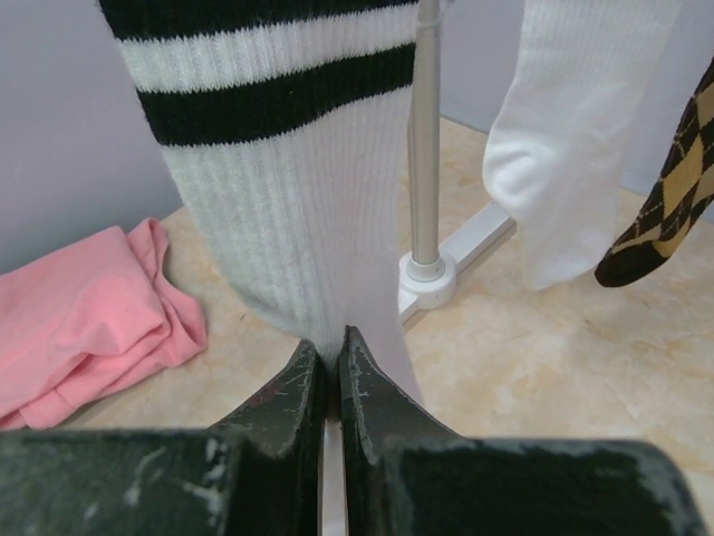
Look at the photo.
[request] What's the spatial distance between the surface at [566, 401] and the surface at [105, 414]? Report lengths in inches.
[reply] 15.8 in
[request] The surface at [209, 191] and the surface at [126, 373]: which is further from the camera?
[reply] The surface at [126, 373]
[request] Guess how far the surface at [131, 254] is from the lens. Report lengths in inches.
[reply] 20.4 in
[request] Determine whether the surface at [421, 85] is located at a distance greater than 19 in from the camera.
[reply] No
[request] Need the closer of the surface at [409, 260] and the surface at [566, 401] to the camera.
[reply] The surface at [566, 401]
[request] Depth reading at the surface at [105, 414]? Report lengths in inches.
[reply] 17.2 in
